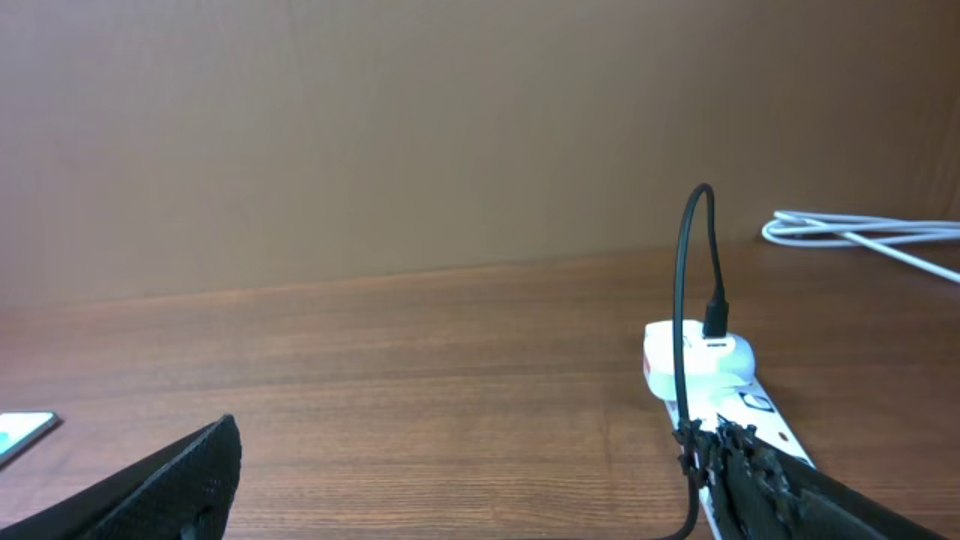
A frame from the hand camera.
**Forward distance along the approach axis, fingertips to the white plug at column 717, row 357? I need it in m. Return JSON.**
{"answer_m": 0.201}

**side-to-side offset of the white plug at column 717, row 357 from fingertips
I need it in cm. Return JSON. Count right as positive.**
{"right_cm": 16.2}

